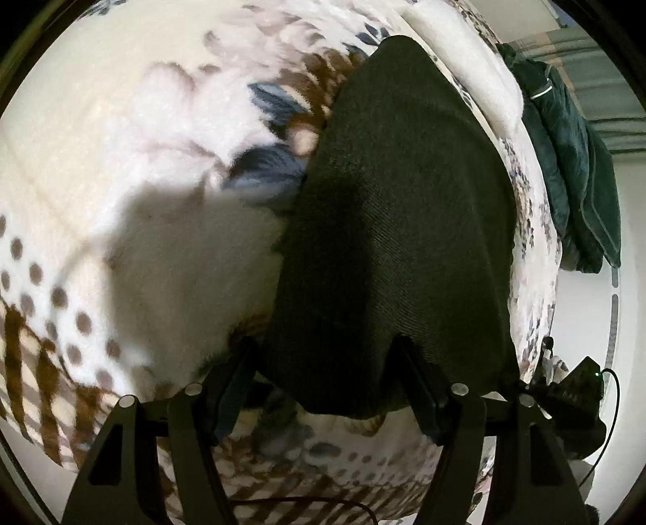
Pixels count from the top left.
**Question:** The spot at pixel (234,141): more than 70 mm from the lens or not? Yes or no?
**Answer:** yes

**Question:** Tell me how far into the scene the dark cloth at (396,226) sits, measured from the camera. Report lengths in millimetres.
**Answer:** ~121 mm

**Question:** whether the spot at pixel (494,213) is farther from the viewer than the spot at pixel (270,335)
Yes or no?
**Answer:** yes

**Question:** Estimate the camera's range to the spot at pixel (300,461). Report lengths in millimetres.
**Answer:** ~126 mm

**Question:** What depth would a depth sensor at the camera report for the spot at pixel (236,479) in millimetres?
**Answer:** ~104 mm

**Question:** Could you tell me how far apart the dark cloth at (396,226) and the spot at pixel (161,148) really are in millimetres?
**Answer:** ~120 mm

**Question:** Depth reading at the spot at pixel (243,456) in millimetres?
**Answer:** ~108 mm

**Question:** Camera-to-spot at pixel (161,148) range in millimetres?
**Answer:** ~81 mm

